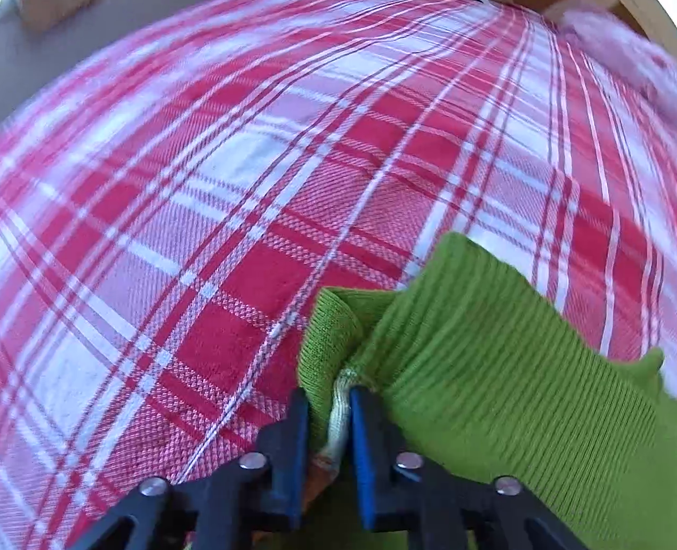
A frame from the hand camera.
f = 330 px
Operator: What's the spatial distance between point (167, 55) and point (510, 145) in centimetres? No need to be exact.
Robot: 41
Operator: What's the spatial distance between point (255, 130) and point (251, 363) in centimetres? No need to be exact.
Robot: 16
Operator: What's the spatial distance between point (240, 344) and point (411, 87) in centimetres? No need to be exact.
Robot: 25
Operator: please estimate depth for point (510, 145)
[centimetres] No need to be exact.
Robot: 21
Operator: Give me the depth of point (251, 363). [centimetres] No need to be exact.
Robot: 13
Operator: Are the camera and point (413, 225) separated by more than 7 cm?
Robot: Yep
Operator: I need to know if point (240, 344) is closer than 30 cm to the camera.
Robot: Yep
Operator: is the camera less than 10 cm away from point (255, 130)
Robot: Nope
